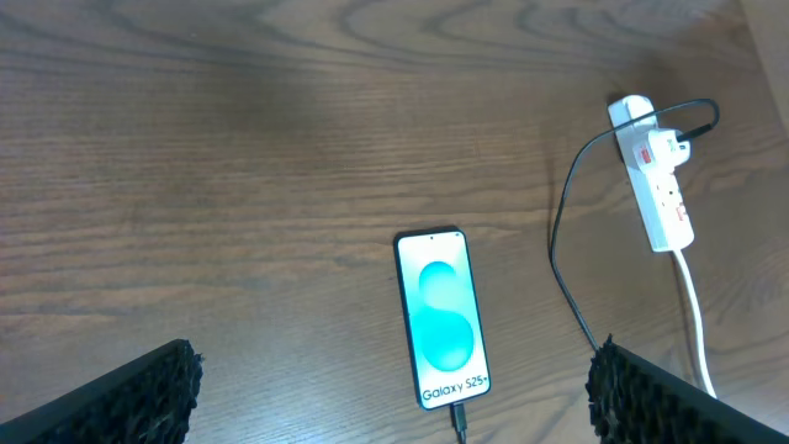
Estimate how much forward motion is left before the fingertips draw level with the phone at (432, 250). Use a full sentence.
The phone lies ahead of the gripper tips, along the gripper axis, by 26.2cm.
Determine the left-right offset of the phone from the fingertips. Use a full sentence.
I need to move sideways to line up with the phone, and the move is 3.3cm to the right.
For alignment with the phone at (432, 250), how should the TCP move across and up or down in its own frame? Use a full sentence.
To center the phone at (432, 250) on the tool axis, the gripper moves 3.3cm to the right and 12.1cm down.
